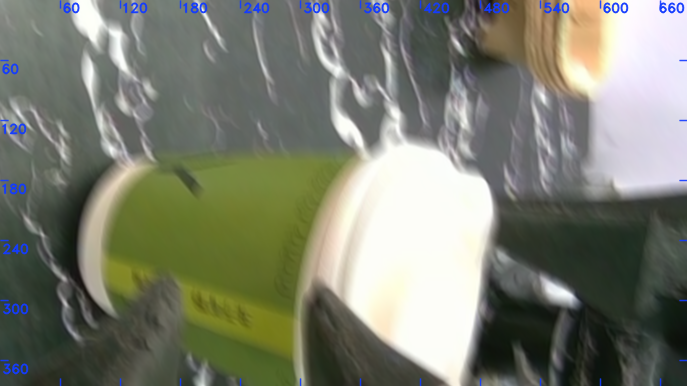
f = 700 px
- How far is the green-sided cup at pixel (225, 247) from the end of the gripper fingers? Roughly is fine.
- roughly 5cm
